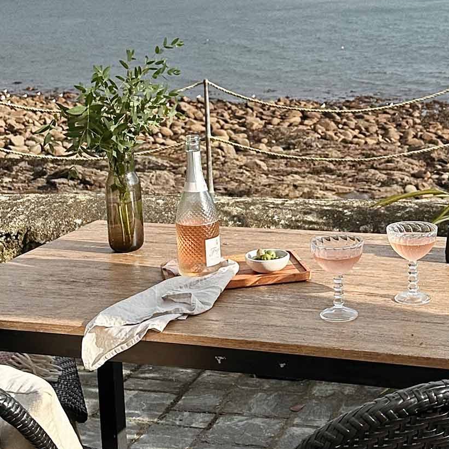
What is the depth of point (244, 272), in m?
2.23
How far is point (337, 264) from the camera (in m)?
1.96
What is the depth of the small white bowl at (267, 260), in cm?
223.4
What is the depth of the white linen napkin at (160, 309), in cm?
194.6
